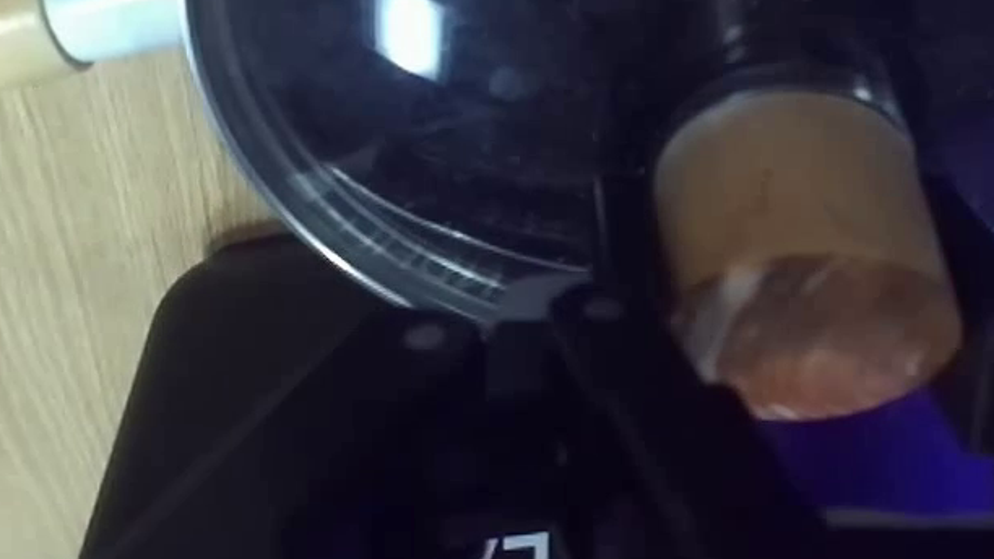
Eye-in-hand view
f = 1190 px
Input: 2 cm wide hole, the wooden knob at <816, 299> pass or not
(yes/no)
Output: no
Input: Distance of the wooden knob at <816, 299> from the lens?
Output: roughly 14.1 cm
